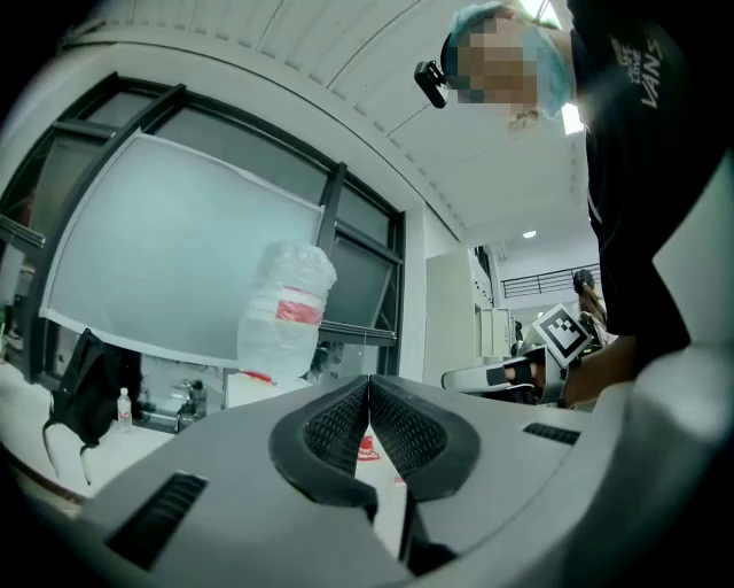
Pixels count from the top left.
Work out how far the bottle at pixel (287, 309) is from the camera's viewpoint.
[1] 0.24 m [2] 0.49 m [3] 0.12 m
2
Is the spot at pixel (442, 236) further back in the scene than the spot at pixel (356, 350)?
[1] No [2] Yes
2
How much more remote from the camera is the spot at pixel (434, 186) than the spot at pixel (431, 167)?
[1] 0.10 m [2] 0.17 m [3] 0.28 m
3
Where along the depth axis is the spot at pixel (311, 252), counting from the camera?
[1] 0.57 m [2] 3.43 m [3] 1.03 m [4] 1.88 m
1
please estimate depth for the spot at pixel (334, 148)
[1] 2.36 m [2] 1.40 m
2
